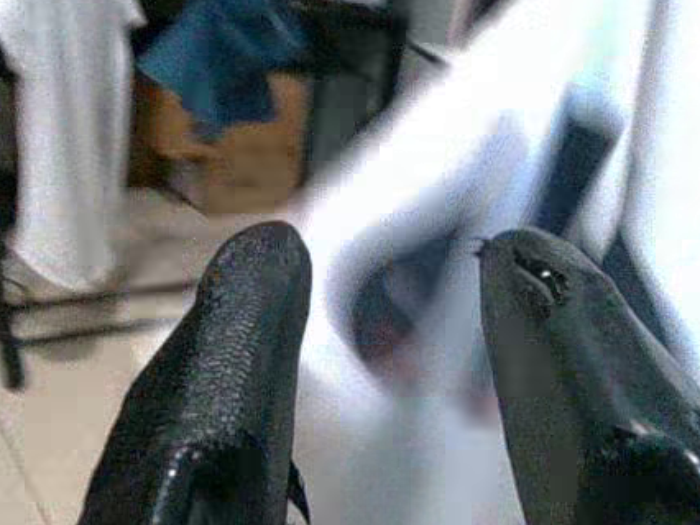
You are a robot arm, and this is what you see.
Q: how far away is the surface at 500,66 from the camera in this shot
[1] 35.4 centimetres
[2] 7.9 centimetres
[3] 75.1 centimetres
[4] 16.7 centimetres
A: [4]
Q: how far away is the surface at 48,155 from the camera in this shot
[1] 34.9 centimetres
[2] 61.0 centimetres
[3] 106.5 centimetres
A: [3]
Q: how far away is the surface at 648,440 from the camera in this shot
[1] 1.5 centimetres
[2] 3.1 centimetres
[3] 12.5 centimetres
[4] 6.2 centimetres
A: [4]
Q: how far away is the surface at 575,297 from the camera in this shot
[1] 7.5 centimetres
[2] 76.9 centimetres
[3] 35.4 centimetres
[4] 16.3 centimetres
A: [1]
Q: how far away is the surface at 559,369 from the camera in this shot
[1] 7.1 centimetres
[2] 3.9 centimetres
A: [1]
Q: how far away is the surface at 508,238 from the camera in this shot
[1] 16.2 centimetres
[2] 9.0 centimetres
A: [2]
